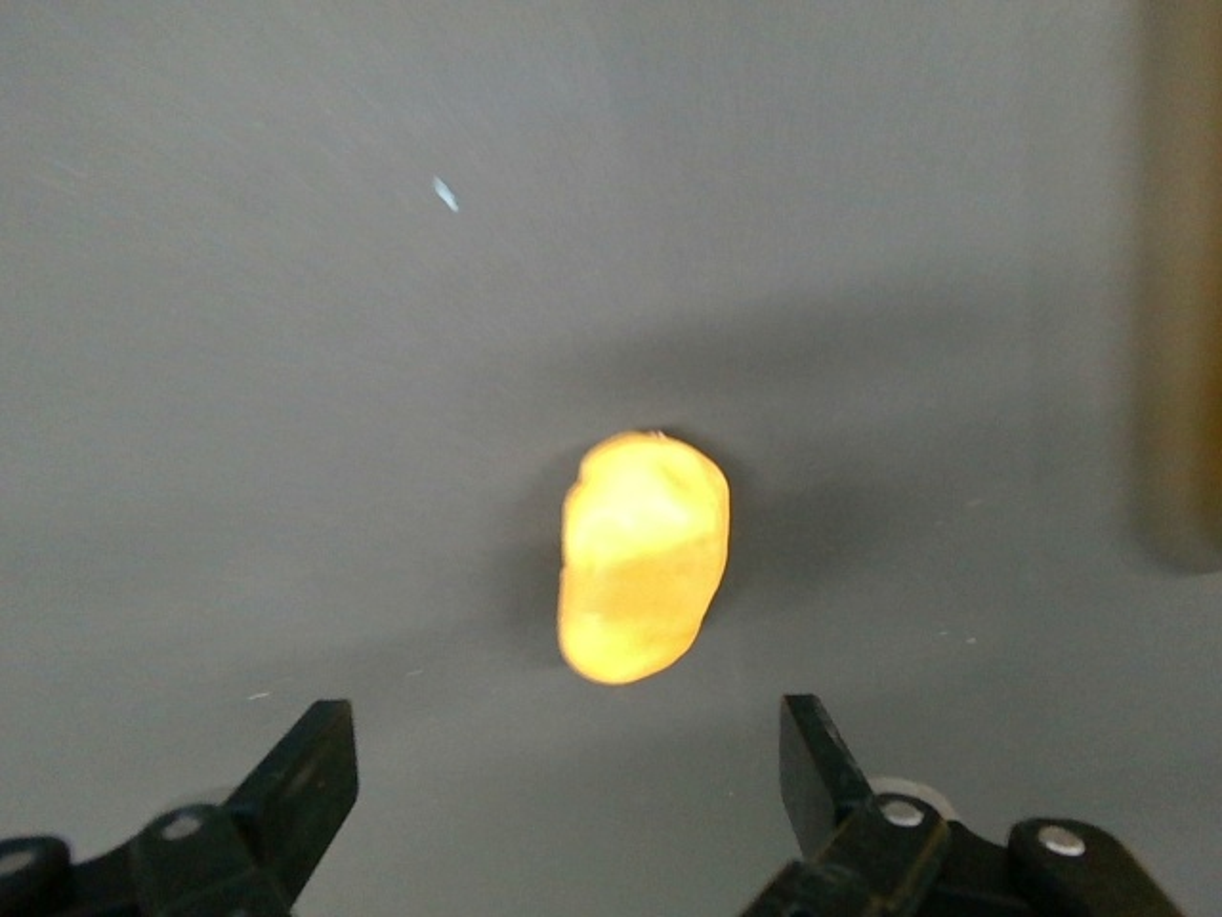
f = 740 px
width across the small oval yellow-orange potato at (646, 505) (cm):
5.6
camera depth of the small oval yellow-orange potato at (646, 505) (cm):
24.5
